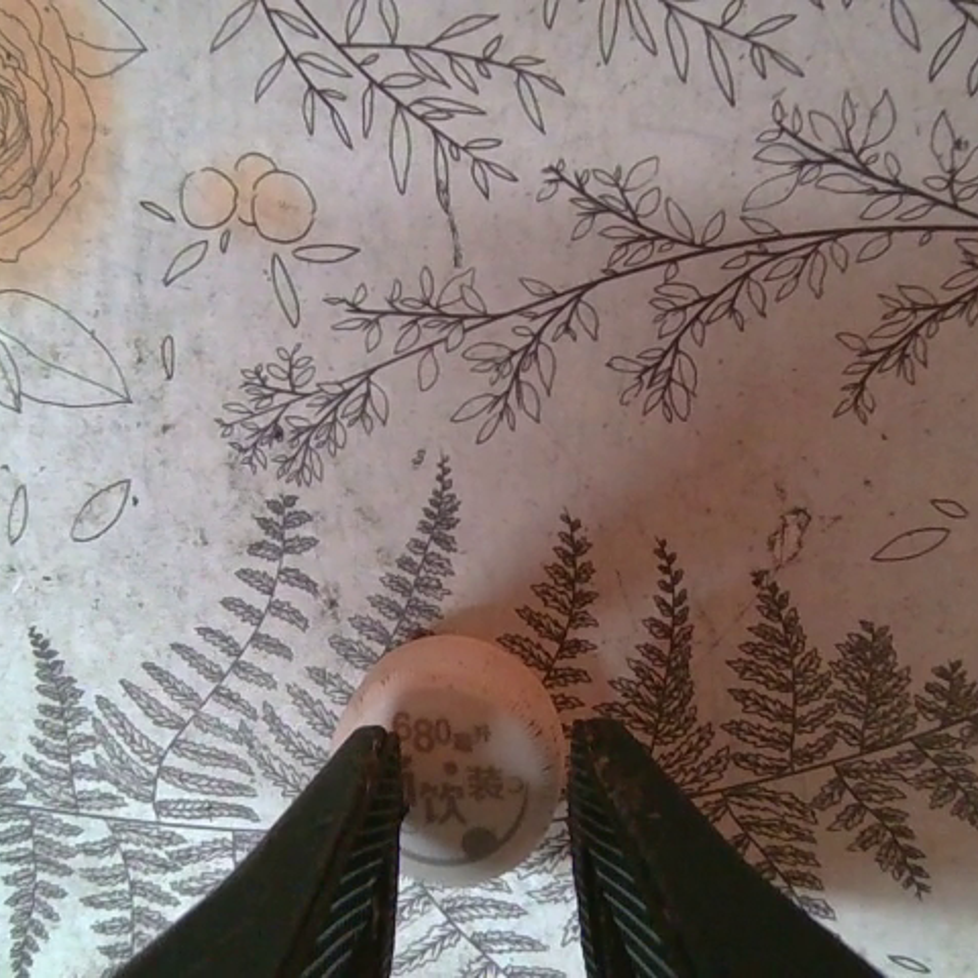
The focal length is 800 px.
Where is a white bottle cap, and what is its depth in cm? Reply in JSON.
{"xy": [473, 718], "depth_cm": 9.7}
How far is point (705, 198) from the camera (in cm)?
9.7
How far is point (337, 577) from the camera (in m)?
0.11
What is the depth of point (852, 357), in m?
0.10
